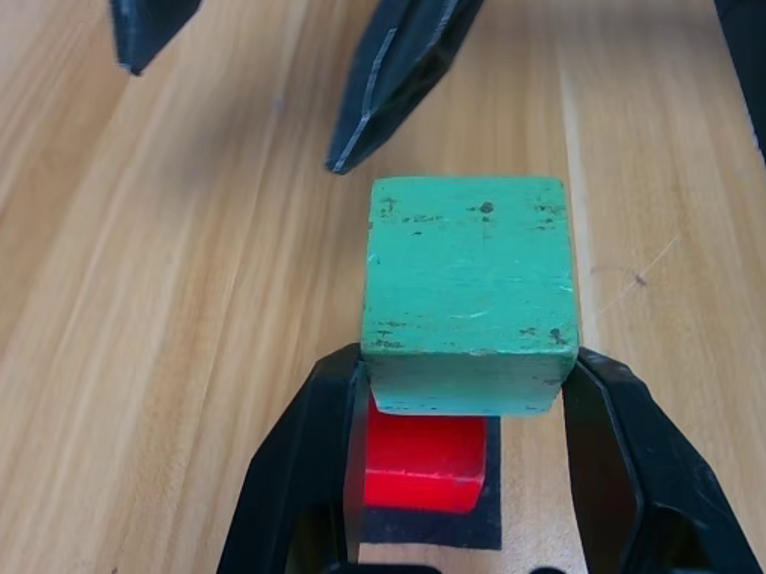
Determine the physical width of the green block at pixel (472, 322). 3.7 cm
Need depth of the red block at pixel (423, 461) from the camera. 16.2 cm
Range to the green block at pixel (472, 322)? 10.5 cm
